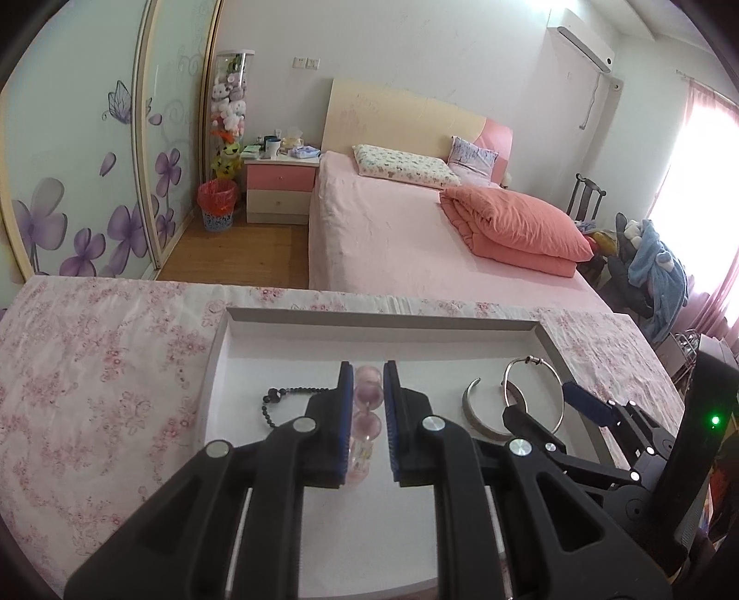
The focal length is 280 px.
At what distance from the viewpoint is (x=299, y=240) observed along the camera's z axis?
5.557 feet

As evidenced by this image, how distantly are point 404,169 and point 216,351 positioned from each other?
1.603 m

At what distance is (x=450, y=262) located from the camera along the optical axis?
1.023 metres

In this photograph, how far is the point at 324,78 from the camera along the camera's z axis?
145.9cm

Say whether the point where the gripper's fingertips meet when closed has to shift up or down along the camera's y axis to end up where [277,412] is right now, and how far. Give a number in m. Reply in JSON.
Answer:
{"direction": "down", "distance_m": 0.046}

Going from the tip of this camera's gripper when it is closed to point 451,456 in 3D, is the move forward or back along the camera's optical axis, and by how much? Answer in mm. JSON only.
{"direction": "back", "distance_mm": 69}

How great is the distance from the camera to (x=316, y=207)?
1.410m

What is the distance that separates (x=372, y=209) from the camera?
1207 millimetres

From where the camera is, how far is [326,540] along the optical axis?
0.127 m

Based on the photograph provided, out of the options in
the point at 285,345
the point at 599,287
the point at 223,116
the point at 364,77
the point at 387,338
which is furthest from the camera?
the point at 599,287

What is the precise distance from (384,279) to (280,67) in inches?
66.30

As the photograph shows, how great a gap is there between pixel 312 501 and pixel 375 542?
4.9 cm

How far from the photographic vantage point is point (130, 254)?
37.88 inches

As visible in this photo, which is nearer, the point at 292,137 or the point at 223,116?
the point at 223,116

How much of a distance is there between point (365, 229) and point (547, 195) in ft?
7.800

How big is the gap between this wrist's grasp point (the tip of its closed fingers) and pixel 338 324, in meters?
0.111

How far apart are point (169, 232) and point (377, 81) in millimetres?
1672

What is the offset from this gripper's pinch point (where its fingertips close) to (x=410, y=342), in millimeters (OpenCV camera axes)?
(40, 3, 130)

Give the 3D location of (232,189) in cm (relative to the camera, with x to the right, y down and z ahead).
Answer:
(-83.7, -69.0, 150.5)

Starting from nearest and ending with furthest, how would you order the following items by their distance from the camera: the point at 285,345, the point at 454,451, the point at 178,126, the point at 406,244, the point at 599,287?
the point at 454,451 → the point at 285,345 → the point at 406,244 → the point at 178,126 → the point at 599,287

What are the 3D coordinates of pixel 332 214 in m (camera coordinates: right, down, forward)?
(-0.146, -0.357, 1.125)

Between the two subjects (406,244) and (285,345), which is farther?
(406,244)

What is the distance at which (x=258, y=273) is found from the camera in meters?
1.402

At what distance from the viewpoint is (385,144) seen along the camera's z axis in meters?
1.785

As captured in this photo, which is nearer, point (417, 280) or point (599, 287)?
point (417, 280)

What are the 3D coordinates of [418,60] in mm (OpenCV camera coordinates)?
(354, -1690, 1435)

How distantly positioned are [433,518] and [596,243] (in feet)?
7.898
